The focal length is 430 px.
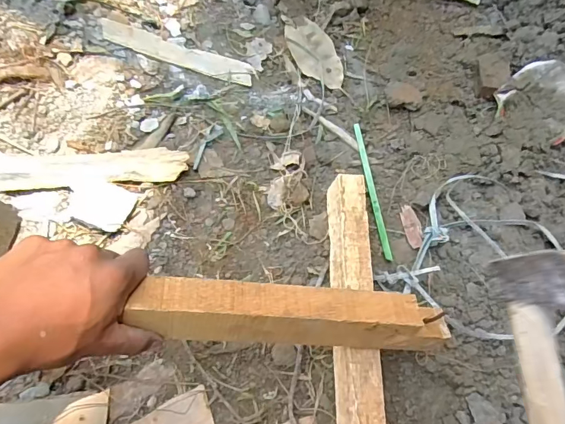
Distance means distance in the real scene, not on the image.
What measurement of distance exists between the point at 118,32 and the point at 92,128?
0.166 m

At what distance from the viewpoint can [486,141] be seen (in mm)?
601

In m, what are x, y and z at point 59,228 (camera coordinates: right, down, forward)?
(-0.254, 0.019, 0.486)

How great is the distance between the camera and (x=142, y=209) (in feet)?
1.672

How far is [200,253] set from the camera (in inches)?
19.84

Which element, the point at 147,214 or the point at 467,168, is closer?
the point at 147,214

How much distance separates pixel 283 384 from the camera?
451 mm

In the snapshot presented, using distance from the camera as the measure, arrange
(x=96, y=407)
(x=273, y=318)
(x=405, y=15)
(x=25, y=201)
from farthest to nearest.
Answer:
1. (x=405, y=15)
2. (x=25, y=201)
3. (x=96, y=407)
4. (x=273, y=318)

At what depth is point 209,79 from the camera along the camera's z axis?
24.11 inches

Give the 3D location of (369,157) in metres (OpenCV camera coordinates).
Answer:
(0.119, -0.074, 0.585)

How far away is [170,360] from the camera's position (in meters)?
0.452

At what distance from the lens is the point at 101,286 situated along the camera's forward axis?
30.2 centimetres

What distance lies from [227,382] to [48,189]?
302 millimetres

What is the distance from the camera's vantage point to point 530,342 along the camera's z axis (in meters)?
0.287

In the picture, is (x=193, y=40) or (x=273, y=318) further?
(x=193, y=40)

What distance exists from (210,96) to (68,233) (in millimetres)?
252

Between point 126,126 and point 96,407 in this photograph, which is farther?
point 126,126

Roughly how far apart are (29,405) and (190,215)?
0.250 meters

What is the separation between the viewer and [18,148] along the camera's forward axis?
51.4 centimetres

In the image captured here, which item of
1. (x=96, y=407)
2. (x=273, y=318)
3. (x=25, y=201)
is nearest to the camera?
(x=273, y=318)

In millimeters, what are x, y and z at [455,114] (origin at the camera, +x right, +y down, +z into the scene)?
(256, -144, 631)

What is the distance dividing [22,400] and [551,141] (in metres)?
0.715

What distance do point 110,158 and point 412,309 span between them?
386mm
